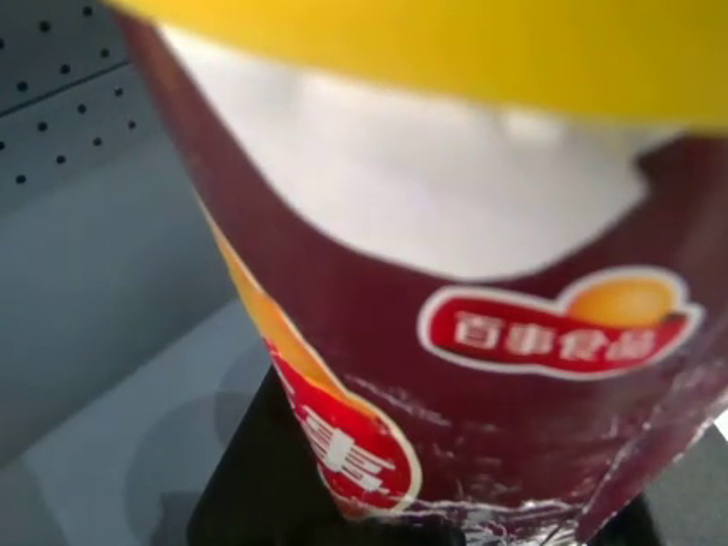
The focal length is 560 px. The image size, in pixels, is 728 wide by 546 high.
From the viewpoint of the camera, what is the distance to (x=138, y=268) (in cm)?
28.1

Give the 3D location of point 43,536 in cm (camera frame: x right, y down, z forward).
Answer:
(-11.2, 9.2, 20.0)

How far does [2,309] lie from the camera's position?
262 millimetres

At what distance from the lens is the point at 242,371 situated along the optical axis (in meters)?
0.256

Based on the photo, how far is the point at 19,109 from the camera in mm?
273

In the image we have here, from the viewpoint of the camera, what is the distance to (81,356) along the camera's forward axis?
0.814 ft

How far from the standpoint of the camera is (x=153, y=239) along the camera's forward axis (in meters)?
0.295

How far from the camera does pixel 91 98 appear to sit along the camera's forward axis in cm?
29.6

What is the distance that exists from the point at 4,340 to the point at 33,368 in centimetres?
2.1

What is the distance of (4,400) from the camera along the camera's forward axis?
233mm

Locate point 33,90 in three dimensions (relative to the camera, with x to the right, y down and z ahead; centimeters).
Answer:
(-15.3, -8.5, 27.3)

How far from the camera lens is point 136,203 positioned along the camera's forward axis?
31.2 centimetres

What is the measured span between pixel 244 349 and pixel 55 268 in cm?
10.1

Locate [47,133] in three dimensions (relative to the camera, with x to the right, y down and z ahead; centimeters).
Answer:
(-15.4, -6.8, 28.7)
